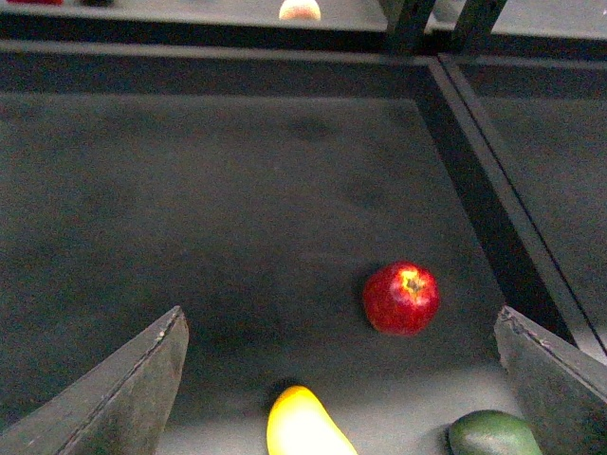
[request] which is nearer, pixel (459, 85) or pixel (345, 293)
[reply] pixel (345, 293)
[request] Which one is less deep in the scene, pixel (371, 356) or pixel (294, 418)?
[reply] pixel (294, 418)
[request] From where this photo was taken, how far away is pixel (319, 314)? Roughly is fine.
[reply] around 420 mm
[request] Guess how far pixel (339, 368) is from the lens. Roughly is fine.
[reply] around 389 mm
